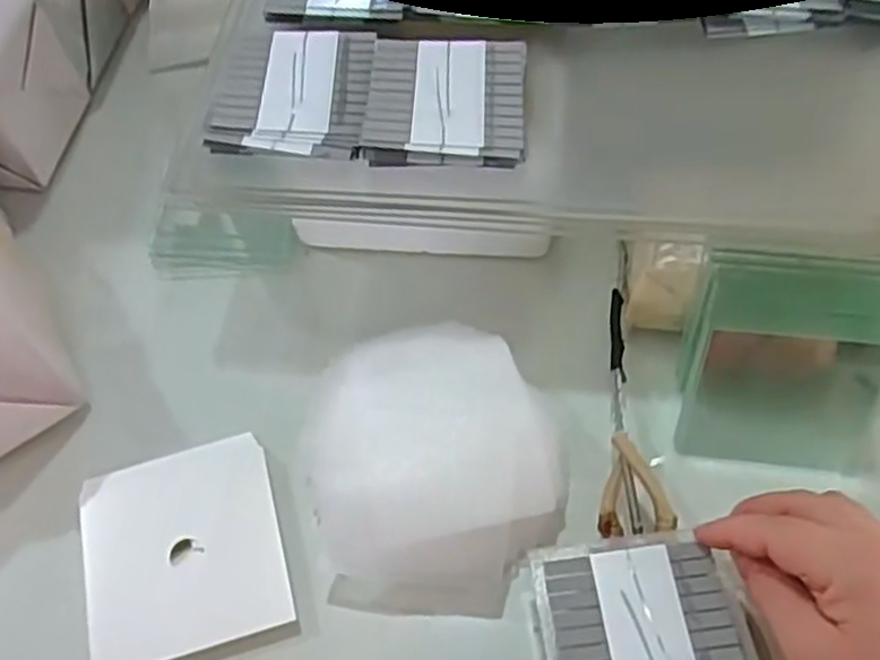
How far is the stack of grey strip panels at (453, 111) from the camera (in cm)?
41.5
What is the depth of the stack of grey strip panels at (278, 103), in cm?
42.3
